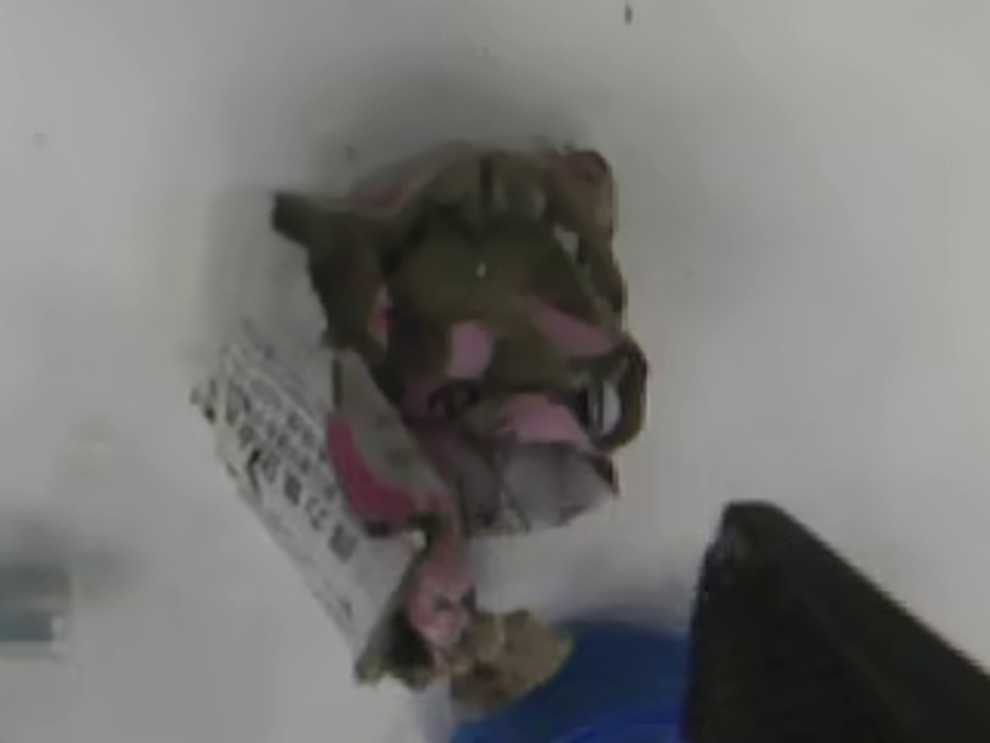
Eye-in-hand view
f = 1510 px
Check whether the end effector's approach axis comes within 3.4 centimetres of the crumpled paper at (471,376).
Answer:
Yep.
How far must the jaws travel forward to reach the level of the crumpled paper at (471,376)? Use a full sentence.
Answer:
The along-axis distance from the fingertips to the crumpled paper at (471,376) works out to 0.024 metres.
